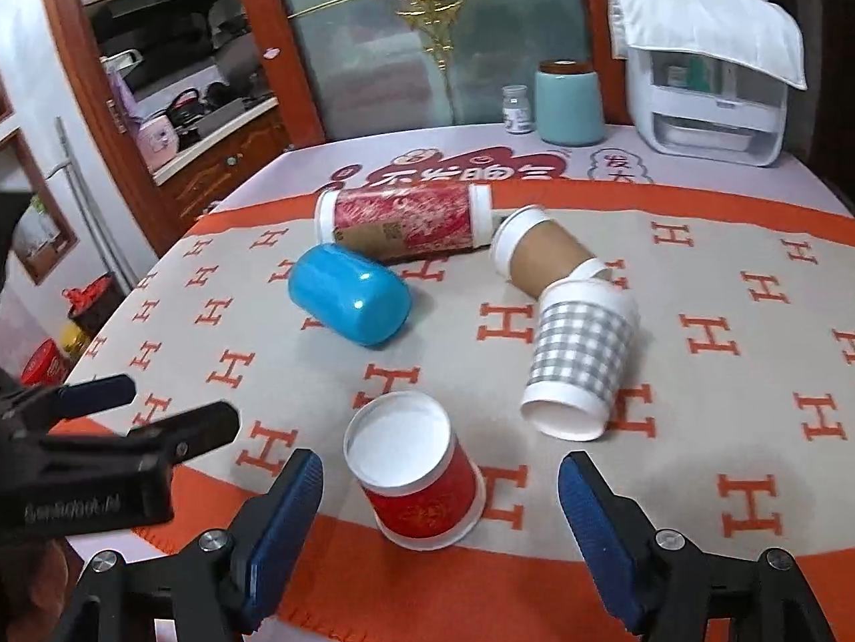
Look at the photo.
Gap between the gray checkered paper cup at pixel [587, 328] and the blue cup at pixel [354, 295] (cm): 11.4
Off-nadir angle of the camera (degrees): 48
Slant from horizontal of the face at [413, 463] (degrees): 2
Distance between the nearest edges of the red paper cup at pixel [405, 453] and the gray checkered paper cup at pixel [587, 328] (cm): 4.7
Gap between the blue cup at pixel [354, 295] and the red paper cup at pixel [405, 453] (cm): 11.3
